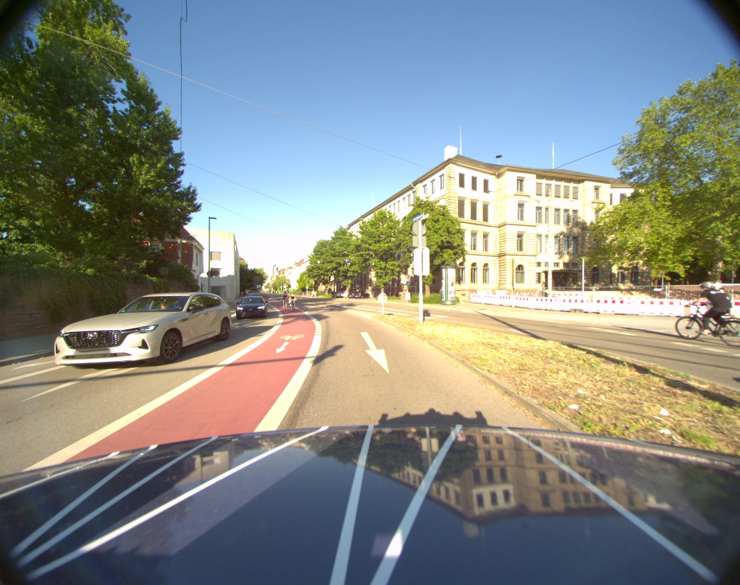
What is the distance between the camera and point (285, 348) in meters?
7.97

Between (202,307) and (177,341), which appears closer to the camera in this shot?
(177,341)

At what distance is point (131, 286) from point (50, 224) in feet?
21.6

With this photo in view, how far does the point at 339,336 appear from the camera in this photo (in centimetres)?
975

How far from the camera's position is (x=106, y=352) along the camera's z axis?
206 inches

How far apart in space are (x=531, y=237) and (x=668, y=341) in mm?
34983

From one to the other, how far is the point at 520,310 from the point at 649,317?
7842 millimetres

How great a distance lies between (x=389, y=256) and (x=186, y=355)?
36820 mm

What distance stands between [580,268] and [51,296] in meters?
56.1

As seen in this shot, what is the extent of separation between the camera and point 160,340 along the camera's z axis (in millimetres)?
5768

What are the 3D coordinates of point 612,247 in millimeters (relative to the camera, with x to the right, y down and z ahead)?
(26643, -5237, 28694)

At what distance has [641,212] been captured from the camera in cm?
2432

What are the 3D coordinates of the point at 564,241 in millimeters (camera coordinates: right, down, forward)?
(31154, -8709, 41889)

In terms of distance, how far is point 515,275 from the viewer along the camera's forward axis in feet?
126

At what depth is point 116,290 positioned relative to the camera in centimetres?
1282

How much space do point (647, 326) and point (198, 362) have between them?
1790cm

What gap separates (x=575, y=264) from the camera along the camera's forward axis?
42.4m

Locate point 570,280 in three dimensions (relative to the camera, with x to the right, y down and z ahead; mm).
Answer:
(31833, -2297, 41611)

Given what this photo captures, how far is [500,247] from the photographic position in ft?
129

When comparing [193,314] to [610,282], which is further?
[610,282]

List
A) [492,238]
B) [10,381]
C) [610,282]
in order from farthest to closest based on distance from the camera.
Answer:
[610,282], [492,238], [10,381]

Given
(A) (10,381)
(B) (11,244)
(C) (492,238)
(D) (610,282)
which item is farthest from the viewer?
(D) (610,282)

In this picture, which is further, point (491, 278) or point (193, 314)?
point (491, 278)
